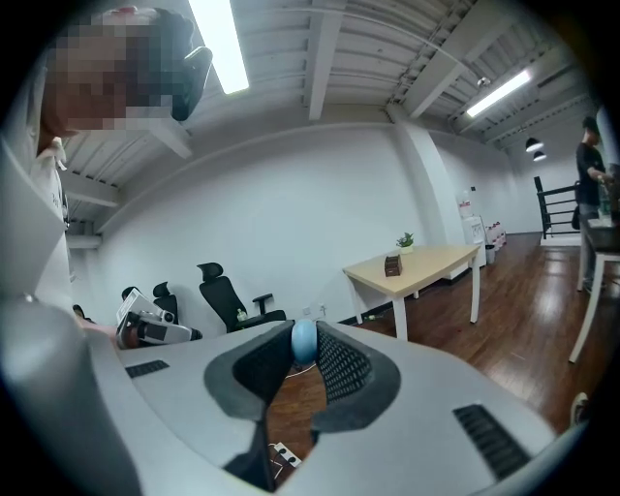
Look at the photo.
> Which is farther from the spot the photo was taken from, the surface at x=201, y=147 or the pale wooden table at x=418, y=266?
the surface at x=201, y=147
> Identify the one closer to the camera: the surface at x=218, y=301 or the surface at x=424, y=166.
the surface at x=218, y=301
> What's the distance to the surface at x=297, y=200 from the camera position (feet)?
roughly 4.8 ft
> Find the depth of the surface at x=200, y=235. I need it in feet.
roughly 4.7 ft
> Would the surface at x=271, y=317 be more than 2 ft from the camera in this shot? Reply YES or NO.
YES
